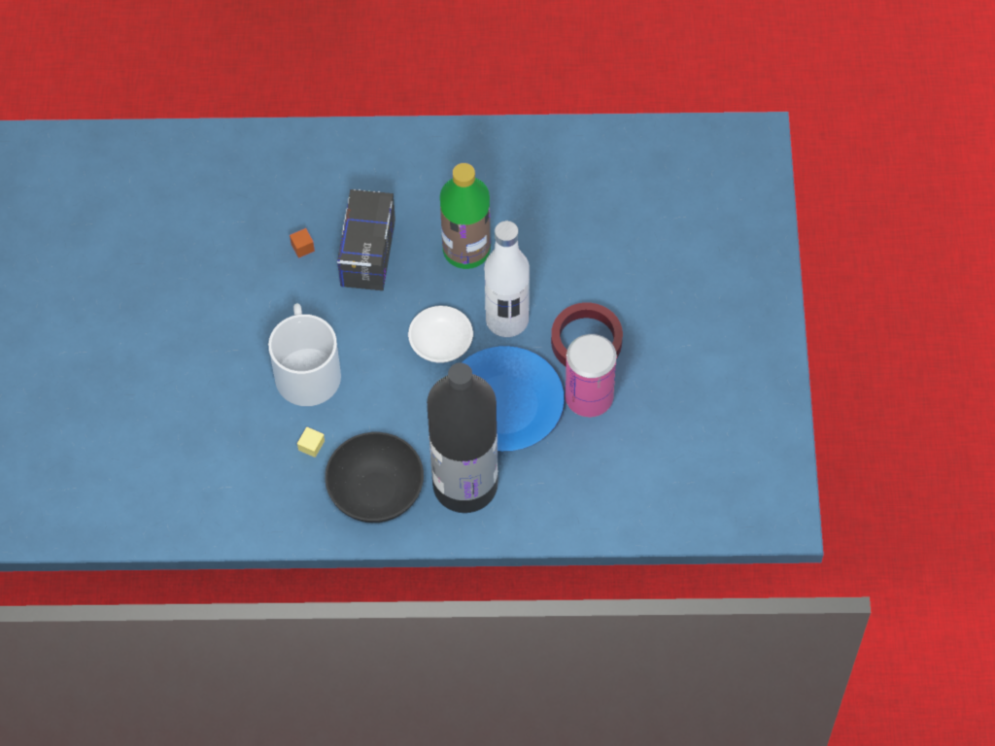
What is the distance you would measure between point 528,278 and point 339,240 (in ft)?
1.065

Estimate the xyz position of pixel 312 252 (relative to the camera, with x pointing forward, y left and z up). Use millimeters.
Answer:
(3419, 263, 172)

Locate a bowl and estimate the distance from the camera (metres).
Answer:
(440,334), 3.349 metres

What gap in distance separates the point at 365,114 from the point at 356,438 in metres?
1.317

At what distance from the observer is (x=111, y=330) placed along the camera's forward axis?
132.32 inches

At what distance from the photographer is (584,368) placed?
10.457 ft

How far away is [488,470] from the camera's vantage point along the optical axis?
3.140 meters

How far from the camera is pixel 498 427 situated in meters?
3.279

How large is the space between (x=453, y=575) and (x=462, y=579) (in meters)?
0.016

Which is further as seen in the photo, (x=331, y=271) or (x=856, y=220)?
(x=856, y=220)

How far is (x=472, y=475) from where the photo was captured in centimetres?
312.5

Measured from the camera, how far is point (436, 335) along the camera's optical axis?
334.8cm

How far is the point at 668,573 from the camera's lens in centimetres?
397.4

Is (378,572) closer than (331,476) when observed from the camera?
No

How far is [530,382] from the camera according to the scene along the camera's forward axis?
3.310 metres

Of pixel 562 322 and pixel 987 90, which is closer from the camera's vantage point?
pixel 562 322

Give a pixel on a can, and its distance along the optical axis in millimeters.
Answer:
(590, 375), 3185 millimeters

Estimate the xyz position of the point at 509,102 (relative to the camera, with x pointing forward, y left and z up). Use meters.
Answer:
(4.426, -0.022, 0.497)

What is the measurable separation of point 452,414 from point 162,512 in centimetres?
47.1
